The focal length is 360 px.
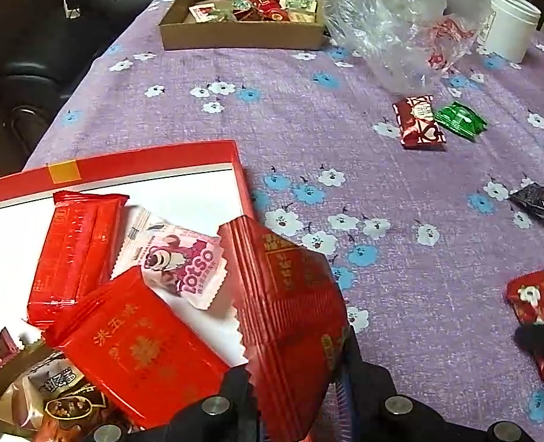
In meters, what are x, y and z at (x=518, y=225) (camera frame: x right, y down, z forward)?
(0.206, 0.001, 0.252)

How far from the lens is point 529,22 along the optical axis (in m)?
0.37

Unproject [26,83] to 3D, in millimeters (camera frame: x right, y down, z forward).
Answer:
(-845, -476, 953)

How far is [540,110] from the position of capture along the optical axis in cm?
36.7

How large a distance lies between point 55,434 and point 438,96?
0.43m

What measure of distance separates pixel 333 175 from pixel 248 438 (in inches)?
9.10

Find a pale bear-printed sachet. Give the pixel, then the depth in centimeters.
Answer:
(176, 260), 19.4 centimeters

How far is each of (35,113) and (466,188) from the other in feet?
4.34

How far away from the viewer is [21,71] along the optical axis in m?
0.92

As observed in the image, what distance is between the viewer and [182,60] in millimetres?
378

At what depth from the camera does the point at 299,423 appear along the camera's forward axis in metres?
0.07

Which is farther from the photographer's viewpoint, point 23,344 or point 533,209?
point 533,209

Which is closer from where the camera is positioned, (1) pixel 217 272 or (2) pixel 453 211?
(1) pixel 217 272

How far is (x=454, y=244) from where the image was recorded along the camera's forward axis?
9.45 inches

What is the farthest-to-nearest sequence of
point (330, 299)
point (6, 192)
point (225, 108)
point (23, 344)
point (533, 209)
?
point (225, 108) → point (533, 209) → point (6, 192) → point (23, 344) → point (330, 299)

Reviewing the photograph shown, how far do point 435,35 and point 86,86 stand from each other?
1.349 ft

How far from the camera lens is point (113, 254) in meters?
0.21

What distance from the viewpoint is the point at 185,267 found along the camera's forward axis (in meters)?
0.19
